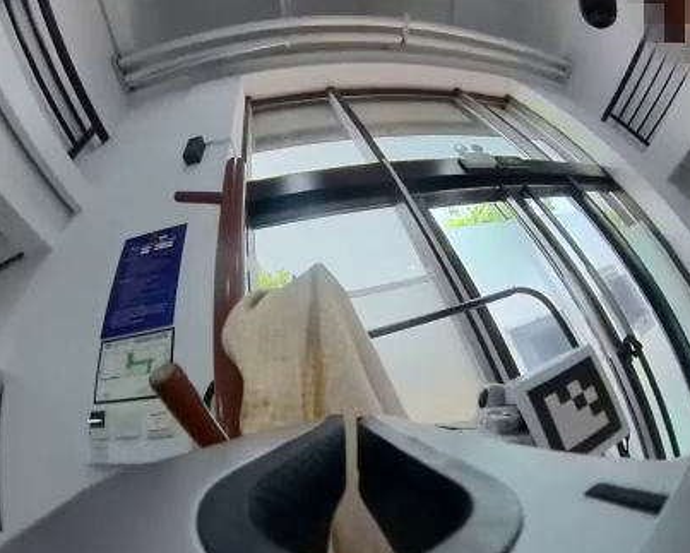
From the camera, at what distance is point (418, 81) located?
270.1cm

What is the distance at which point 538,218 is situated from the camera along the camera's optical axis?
146.0 cm

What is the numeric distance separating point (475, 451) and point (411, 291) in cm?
118.4

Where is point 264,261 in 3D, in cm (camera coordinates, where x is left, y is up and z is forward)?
(42.1, 8.2, 131.7)

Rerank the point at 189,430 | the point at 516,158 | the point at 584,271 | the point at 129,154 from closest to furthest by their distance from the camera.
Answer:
the point at 189,430
the point at 584,271
the point at 129,154
the point at 516,158

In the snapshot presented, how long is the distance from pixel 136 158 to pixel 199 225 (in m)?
1.012

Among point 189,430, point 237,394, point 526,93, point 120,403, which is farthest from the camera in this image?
point 526,93

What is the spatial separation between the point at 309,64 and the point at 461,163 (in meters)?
2.041

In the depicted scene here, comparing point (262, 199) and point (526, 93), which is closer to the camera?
point (262, 199)

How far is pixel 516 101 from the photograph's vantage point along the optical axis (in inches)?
112.71

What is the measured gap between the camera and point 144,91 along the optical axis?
2103mm

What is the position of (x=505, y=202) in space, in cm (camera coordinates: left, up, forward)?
(-109.3, 51.1, 156.0)

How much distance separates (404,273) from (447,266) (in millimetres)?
220

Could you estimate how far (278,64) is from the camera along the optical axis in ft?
7.646

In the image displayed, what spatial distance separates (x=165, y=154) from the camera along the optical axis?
129.1 centimetres

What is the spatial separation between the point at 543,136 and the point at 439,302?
3073mm

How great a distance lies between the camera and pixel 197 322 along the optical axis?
0.714m

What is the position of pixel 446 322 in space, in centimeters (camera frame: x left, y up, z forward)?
(-46.0, -20.9, 111.3)

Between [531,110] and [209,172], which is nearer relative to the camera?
[209,172]

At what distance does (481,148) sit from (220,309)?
213.7 centimetres

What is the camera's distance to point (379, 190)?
5.001ft

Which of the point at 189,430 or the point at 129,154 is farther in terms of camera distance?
the point at 129,154

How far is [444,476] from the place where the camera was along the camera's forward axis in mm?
61
